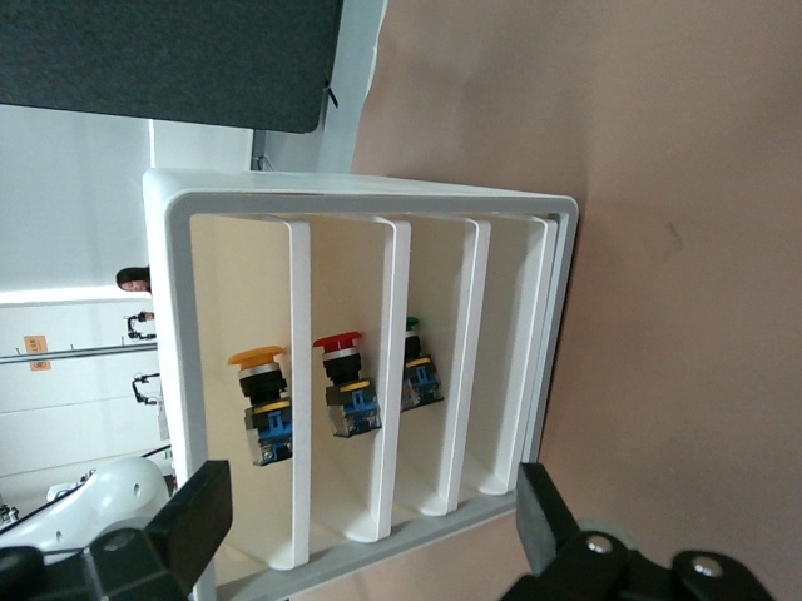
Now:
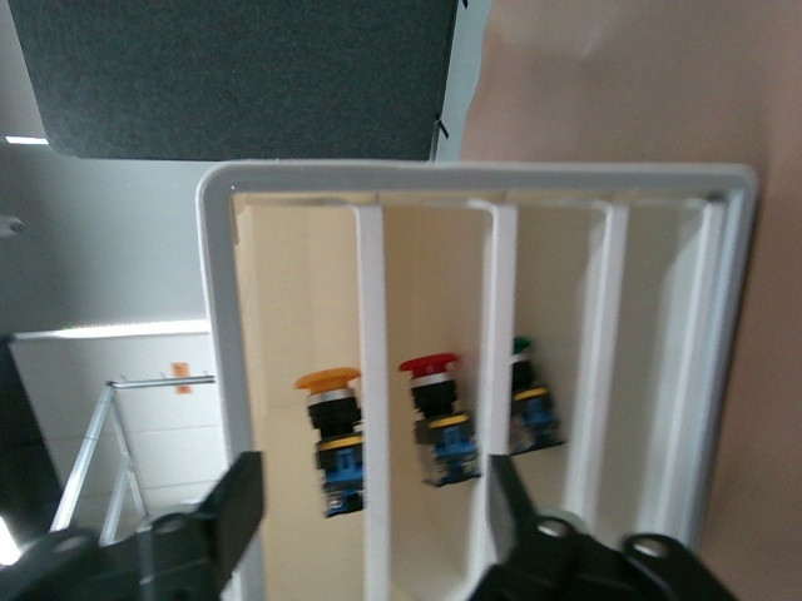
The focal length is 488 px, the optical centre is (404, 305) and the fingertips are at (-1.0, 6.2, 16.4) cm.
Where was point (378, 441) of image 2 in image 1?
[303, 405]
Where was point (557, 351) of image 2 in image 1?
[438, 328]
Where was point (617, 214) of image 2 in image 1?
[483, 228]
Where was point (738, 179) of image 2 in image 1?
[566, 207]
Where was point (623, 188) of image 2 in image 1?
[487, 212]
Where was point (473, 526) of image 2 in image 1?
[373, 466]
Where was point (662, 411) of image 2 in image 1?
[514, 373]
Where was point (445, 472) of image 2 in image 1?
[352, 426]
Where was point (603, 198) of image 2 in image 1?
[472, 218]
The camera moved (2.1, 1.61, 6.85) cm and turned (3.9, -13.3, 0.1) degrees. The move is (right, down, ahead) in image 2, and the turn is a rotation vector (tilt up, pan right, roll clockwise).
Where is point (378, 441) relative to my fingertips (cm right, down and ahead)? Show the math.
Same point in image 1: (303, 405)
Lens distortion: small
Without the rotation = (303, 405) rotated by (-3.9, 13.3, -0.1) degrees = (417, 438)
Parallax in x = 417 - 378 = 39 px
Pixels from centre = 417 - 404 = 13 px
Depth = (focal length * move right - pixels from centre * move ahead) / parallax = (488 * 2.1 - 13 * 6.85) / 39 = (1024.8 - 89.05) / 39 = 935.75 / 39 = 24.0 cm
Right of the camera = (x - centre x) * depth / focal length = (378 - 404) * 24.0 / 488 = -1.3 cm
Down from the camera = (y - centre y) * depth / focal length = (441 - 305) * 24.0 / 488 = 6.7 cm
Offset = (right, down, depth) - fingertips = (-1.3, 6.7, 24.0) - (-1.0, 6.2, 16.4) = (-0.3, 0.5, 7.6) cm
Between the fingers? no
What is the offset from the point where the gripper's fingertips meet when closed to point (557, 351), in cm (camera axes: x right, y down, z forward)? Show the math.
Same point in image 1: (438, 328)
Lens distortion: small
Without the rotation = (438, 328) rotated by (-3.9, 13.3, -0.1) degrees = (557, 363)
Parallax in y = 363 - 351 = 12 px
Pixels from centre = 363 - 305 = 58 px
Depth = (focal length * move down - pixels from centre * move ahead) / parallax = (488 * 1.61 - 58 * 6.85) / 12 = (785.68 - 397.3) / 12 = 388.38 / 12 = 32.4 cm
Right of the camera = (x - centre x) * depth / focal length = (557 - 404) * 32.4 / 488 = 10.2 cm
Down from the camera = (y - centre y) * depth / focal length = (351 - 305) * 32.4 / 488 = 3.1 cm
Offset = (right, down, depth) - fingertips = (10.2, 3.1, 32.4) - (-1.0, 6.2, 16.4) = (11.2, -3.1, 16.0) cm
Between the fingers? no
